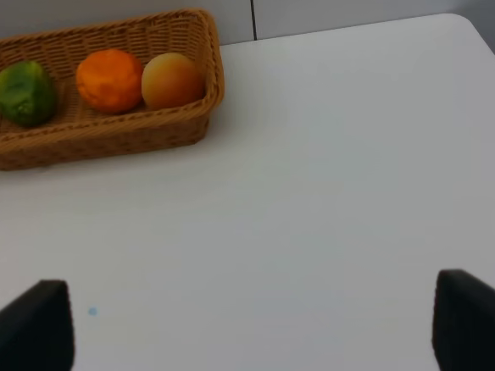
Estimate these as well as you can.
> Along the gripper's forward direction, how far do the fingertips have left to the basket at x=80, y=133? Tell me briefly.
Around 367 mm forward.
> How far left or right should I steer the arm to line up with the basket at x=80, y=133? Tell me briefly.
Roughly 151 mm to the left.
